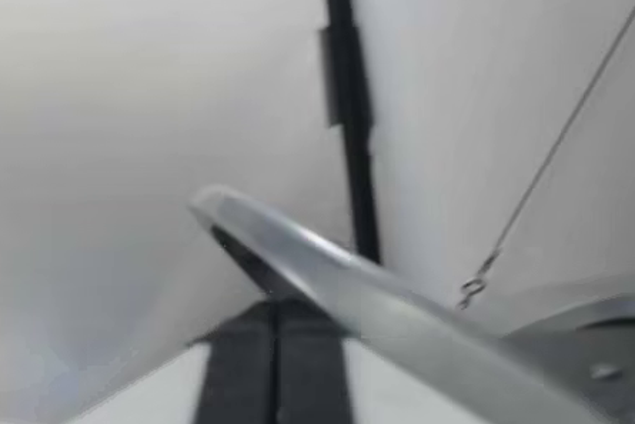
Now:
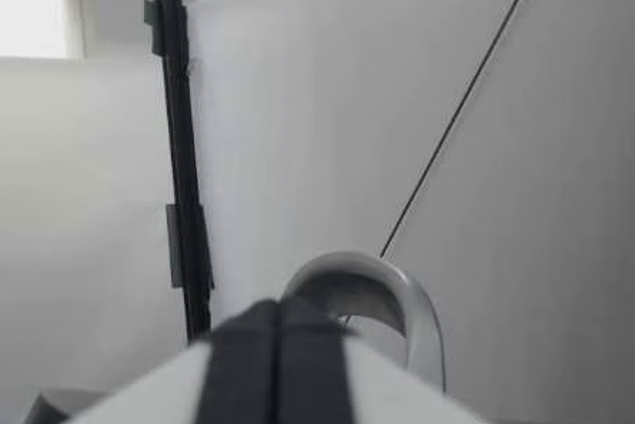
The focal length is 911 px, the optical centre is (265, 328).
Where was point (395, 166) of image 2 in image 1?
out of view
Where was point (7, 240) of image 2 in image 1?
[141, 86]
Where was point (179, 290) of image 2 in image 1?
[334, 129]
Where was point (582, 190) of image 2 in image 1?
out of view
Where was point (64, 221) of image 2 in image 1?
[202, 59]
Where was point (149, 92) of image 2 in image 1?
out of view
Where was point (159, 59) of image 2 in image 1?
out of view
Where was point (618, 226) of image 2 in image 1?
out of view
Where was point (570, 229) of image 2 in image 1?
out of view
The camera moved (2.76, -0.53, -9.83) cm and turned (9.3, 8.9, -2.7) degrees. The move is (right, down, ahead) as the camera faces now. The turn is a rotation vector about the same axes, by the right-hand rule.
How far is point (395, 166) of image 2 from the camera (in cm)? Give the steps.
Same point in image 1: out of view, so can't triangulate
Depth by eye ≈ 59.3 cm
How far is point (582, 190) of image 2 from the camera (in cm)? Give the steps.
Same point in image 1: out of view, so can't triangulate
Depth by eye ≈ 45.7 cm
